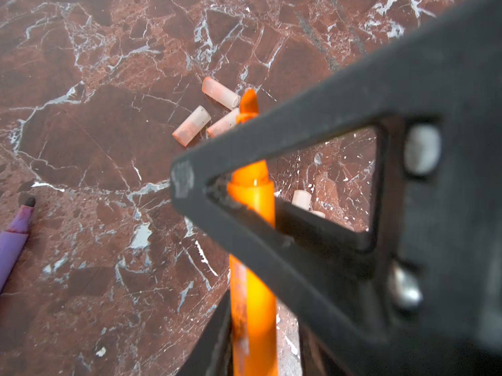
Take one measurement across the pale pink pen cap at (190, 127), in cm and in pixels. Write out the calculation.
True size ~ 3.6 cm
Edge pixels: (178, 141), (206, 111)
Size in pixels = sqrt((206 - 178)**2 + (141 - 111)**2) = 41 px
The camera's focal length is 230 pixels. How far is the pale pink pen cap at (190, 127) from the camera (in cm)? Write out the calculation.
Depth = focal length * true size / size in pixels = 230 * 3.6 / 41 = 20.2 cm
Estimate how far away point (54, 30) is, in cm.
23.5
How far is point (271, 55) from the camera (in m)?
0.248
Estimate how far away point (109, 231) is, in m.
0.187
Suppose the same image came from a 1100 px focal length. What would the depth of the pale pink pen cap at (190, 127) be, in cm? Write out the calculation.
Depth = focal length * true size / size in pixels = 1100 * 3.6 / 41 = 96.6 cm
